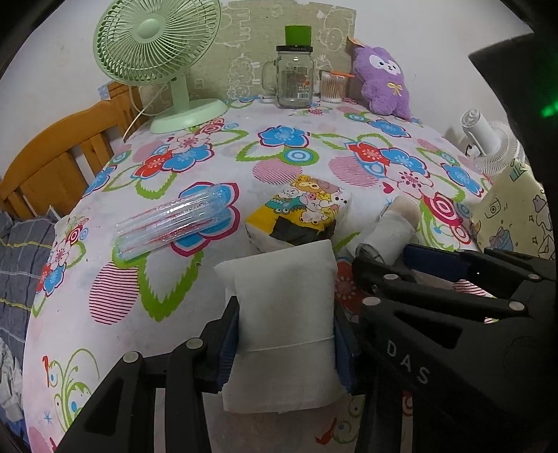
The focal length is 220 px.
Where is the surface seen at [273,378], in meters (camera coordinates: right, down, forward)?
(-0.003, 0.066, 0.080)

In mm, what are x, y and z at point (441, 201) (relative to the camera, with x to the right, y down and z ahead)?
(186, -33, 203)

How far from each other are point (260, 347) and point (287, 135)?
0.934ft

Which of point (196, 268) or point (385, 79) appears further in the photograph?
point (385, 79)

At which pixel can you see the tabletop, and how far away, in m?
(316, 167), 0.237 m

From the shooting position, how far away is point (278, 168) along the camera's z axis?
0.775ft

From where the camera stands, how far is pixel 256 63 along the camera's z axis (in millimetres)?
434

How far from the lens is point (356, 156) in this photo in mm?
260

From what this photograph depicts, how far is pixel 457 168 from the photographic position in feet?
0.886

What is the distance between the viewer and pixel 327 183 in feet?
0.574

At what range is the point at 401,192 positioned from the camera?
0.692ft

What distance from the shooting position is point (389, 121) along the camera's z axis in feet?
1.273

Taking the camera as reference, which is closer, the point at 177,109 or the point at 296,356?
the point at 296,356

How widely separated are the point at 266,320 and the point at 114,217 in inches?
8.25

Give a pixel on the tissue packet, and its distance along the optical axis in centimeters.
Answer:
[302, 210], 15.3 centimeters

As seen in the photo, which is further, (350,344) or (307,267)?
(307,267)

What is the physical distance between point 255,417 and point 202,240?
13.2 centimetres

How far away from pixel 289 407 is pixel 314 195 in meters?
0.139

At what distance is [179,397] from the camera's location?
4.4 cm
